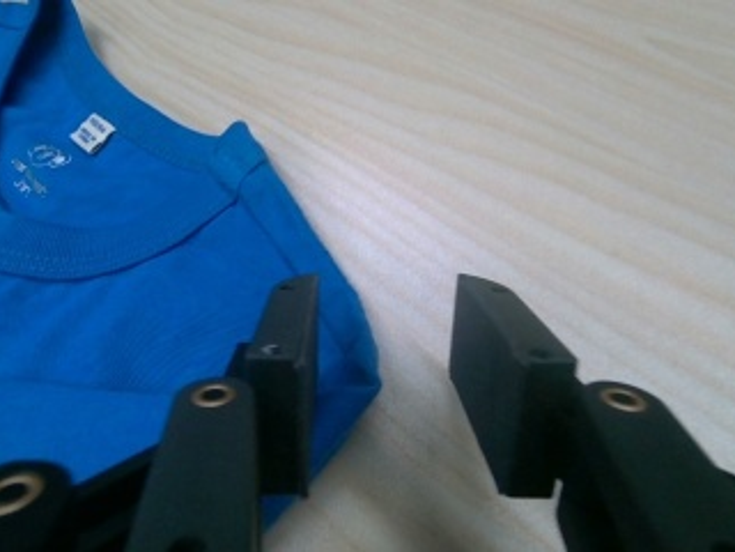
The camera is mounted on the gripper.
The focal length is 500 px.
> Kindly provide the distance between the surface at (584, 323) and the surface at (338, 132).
Around 0.093 m.
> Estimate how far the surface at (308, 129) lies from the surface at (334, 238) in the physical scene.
Around 0.046 m.
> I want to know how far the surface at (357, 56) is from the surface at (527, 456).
Roughly 0.155 m.
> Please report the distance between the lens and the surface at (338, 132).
The surface at (338, 132) sits about 0.162 m away.
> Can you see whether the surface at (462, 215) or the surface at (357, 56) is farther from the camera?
The surface at (357, 56) is farther.
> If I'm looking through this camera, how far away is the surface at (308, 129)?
0.163 m or so.
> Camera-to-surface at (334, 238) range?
0.139 m, roughly.
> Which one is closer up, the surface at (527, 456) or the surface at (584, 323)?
The surface at (527, 456) is closest.
